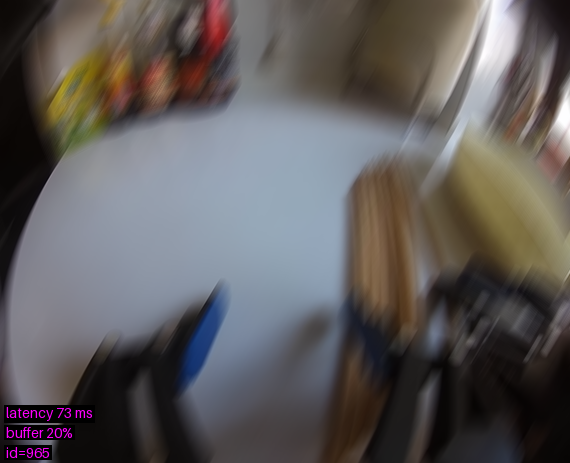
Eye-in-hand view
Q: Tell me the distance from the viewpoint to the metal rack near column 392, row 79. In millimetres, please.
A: 311 mm.
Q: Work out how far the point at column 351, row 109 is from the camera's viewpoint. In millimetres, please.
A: 339 mm.
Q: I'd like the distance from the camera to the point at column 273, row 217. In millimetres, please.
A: 170 mm.
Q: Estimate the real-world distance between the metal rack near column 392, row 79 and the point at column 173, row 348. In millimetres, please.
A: 508 mm.
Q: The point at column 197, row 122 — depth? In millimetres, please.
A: 269 mm.
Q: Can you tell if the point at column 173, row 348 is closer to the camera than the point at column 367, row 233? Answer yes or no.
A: Yes.
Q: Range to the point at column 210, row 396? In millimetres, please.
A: 93 mm.
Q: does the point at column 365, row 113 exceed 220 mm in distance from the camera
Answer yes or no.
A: Yes.
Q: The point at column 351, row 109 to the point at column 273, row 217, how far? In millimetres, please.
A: 309 mm.
